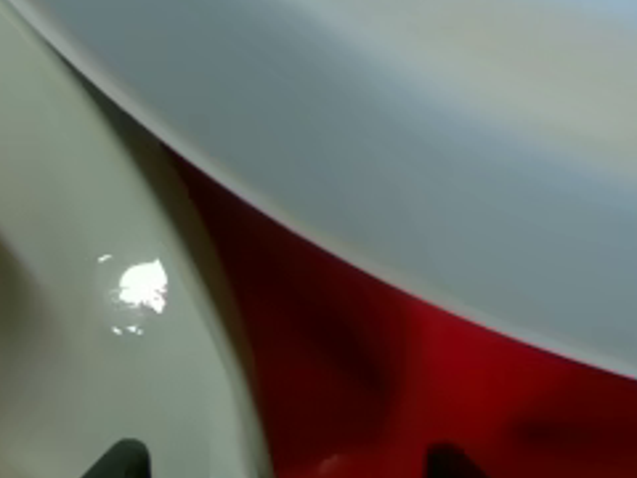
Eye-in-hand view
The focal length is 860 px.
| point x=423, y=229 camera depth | 76 mm. |
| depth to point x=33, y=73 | 89 mm. |
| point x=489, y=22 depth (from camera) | 79 mm. |
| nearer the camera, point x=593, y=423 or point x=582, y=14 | Point x=582, y=14. |
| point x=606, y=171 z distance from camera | 83 mm. |
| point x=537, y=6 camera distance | 79 mm. |
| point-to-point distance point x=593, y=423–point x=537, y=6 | 52 mm. |
